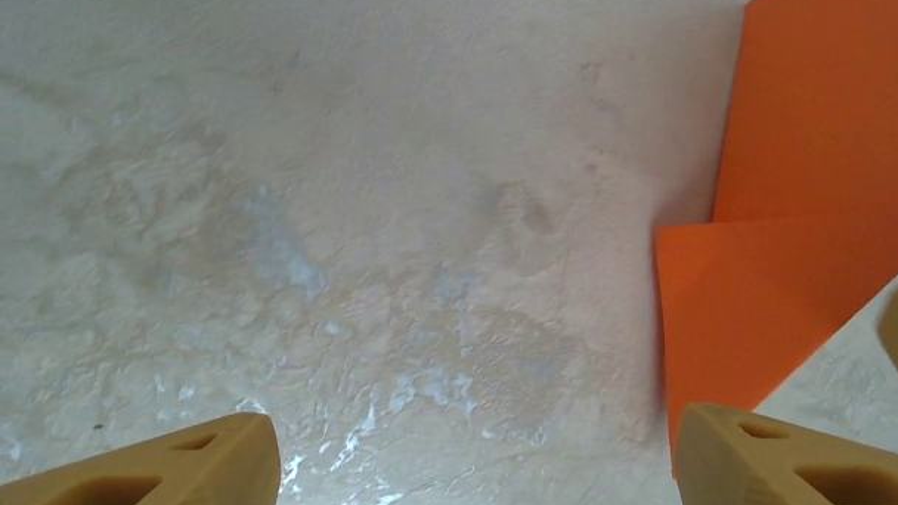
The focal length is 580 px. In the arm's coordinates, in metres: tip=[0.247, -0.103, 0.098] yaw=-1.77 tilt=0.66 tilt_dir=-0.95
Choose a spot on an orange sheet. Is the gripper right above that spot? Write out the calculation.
Orange sheet: at (832, 188)
Spot straight below the gripper: (335, 342)
Gap right in the image ≈ 0.141 m
Gap up in the image ≈ 0.046 m
Image right, in the arm's axes = (cos(yaw), sin(yaw)) = (cos(-1.77), sin(-1.77)) = (-0.198, -0.980)
Image up, in the arm's axes = (-sin(yaw), cos(yaw)) = (0.980, -0.198)
Move = gap right × image right + gap up × image up = 0.141 × (-0.198, -0.980) + 0.046 × (0.980, -0.198) = (0.017, -0.147) m
Target = tip + move = (0.247, -0.103) + (0.017, -0.147) = (0.264, -0.250) m
Distance to move = √(0.017² + (-0.147)²) = 0.148 m
Lined up (within 0.02 m)? 0.148 ≥ 0.02, so no
